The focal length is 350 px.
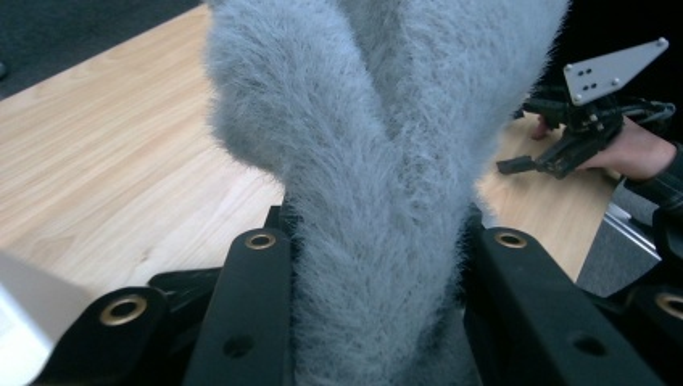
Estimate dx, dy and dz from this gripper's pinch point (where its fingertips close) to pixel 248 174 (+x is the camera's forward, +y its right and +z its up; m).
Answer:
(0.273, -0.112, 0.023)

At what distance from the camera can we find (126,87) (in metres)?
0.409

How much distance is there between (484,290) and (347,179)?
0.037 m

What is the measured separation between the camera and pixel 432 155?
0.076m

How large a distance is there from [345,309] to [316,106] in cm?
4.5

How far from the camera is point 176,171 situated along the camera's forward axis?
0.372 metres

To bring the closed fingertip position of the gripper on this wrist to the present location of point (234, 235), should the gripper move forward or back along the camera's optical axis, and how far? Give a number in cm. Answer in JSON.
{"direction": "forward", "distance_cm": 23.9}

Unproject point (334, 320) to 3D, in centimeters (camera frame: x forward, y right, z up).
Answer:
(7.5, -0.2, -2.7)

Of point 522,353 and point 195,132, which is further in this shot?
point 195,132

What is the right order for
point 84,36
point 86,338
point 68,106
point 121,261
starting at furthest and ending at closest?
1. point 84,36
2. point 68,106
3. point 121,261
4. point 86,338

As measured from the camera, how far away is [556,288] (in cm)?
6.3

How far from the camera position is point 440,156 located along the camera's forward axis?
7.6cm

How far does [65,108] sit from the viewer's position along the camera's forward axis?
383 millimetres

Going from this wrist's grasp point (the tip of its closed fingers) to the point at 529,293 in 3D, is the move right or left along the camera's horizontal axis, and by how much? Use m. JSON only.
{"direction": "right", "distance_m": 0.023}

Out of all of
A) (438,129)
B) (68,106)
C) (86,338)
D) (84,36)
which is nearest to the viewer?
(86,338)

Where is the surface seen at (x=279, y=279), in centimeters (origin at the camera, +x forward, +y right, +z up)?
(6.5, -1.2, -1.6)

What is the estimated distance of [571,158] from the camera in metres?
0.388

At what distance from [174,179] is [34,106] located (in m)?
0.178

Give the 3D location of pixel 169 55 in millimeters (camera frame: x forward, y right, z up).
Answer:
(443, -219, 176)

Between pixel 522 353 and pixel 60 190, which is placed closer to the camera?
pixel 522 353

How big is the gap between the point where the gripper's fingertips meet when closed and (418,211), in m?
0.036

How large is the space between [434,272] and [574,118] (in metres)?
0.415

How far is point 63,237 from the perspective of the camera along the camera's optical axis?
322mm

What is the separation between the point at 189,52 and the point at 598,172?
0.574m

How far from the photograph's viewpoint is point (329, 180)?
77 mm

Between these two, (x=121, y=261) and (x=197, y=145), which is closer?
(x=121, y=261)

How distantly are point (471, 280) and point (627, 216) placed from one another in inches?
65.90
